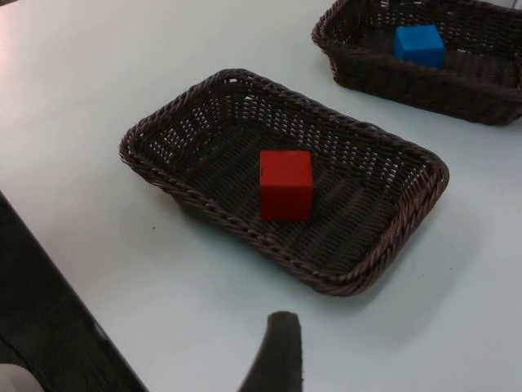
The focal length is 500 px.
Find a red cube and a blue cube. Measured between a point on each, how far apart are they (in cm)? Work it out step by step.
Red cube: pixel (285, 175), depth ≈ 46.8 cm
Blue cube: pixel (419, 44), depth ≈ 60.8 cm
Offset in the image plane ≈ 23.8 cm
Depth offset = 60.8 - 46.8 = 14.0 cm
Total distance = sqrt(offset in the image plane^2 + depth offset^2) = sqrt(23.8^2 + 14.0^2) = 27.6 cm
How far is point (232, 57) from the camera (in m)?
0.721
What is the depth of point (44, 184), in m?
0.552
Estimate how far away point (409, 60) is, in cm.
61.3
